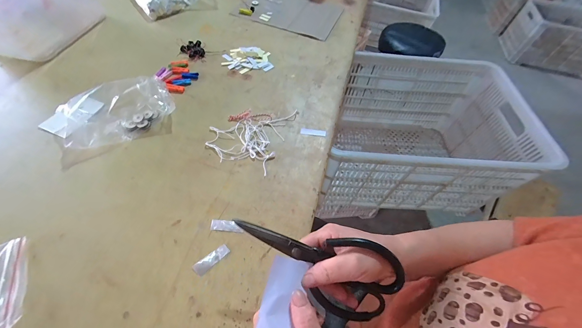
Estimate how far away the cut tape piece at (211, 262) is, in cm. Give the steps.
Edge pixels: (195, 272), (227, 247)
Actual size: about 5.4 cm
Size in pixels = sqrt((227 - 195)^2 + (272 - 247)^2) = 41 px
Focal length: about 240 px
Depth = focal length * actual size / size in pixels = 240 * 5.4 / 41 = 31.6 cm
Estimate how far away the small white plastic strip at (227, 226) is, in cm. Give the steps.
Edge pixels: (210, 227), (243, 231)
Actual size: about 4.8 cm
Size in pixels = sqrt((243 - 210)^2 + (231 - 227)^2) = 33 px
Depth = focal length * actual size / size in pixels = 240 * 4.8 / 33 = 34.9 cm
